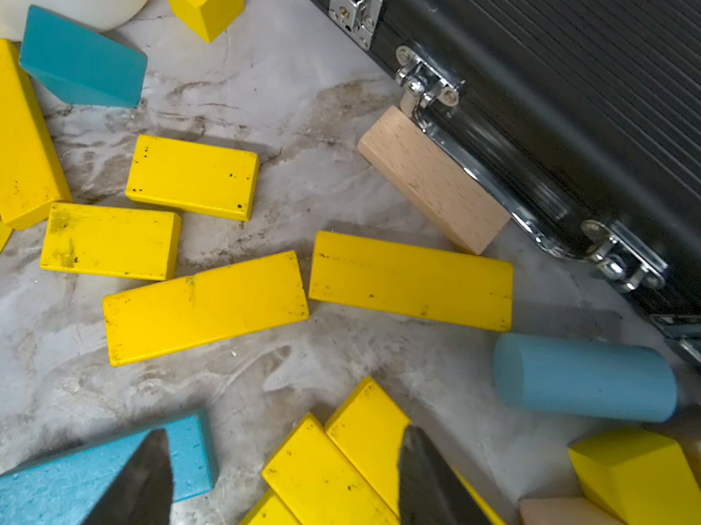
Quick one: tapping the yellow block at (21, 158) to move it nearer the yellow bar at (168, 317). right or left side, as seen in the image?
1) left
2) right
Answer: 1
Which way should the yellow bar at (168, 317) slide to reach the farther side edge of the photo, left or right?
1) left
2) right
Answer: 2
If I draw an arrow from the gripper to the yellow block at (21, 158), does it point left or right?
1) right
2) left
Answer: 2
